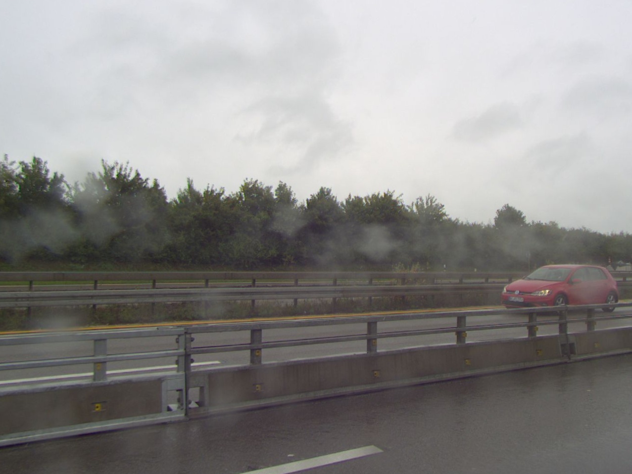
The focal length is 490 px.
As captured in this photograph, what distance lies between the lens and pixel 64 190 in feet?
123

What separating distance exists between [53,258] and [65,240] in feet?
4.42

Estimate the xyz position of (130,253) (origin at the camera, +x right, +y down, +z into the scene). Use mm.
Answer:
(-13626, 1182, 35793)

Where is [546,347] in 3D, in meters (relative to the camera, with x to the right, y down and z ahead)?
(3.53, 1.63, 7.41)

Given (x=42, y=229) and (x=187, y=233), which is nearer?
(x=42, y=229)

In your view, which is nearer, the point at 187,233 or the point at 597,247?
the point at 187,233

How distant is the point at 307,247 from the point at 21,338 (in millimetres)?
34789

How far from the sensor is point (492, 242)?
176ft

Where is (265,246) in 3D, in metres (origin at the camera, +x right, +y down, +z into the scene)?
(-4.26, 0.75, 41.07)

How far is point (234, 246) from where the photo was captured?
39245mm

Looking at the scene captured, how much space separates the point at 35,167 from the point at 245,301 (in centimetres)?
2670

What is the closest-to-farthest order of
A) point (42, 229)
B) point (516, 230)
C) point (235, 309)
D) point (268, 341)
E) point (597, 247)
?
1. point (268, 341)
2. point (235, 309)
3. point (42, 229)
4. point (516, 230)
5. point (597, 247)

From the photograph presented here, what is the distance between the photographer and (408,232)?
49294 mm

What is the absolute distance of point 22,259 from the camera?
32142 millimetres

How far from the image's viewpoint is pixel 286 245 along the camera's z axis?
4153 centimetres

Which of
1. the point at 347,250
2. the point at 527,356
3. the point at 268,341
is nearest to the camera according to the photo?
the point at 527,356

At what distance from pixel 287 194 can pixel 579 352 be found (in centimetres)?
3586

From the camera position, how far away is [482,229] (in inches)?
2197

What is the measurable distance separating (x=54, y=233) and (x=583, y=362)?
34.0 m

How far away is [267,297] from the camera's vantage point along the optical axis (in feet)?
47.1

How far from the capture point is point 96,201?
3442 centimetres

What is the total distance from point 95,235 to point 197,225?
745cm

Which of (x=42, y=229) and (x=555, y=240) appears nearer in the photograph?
(x=42, y=229)
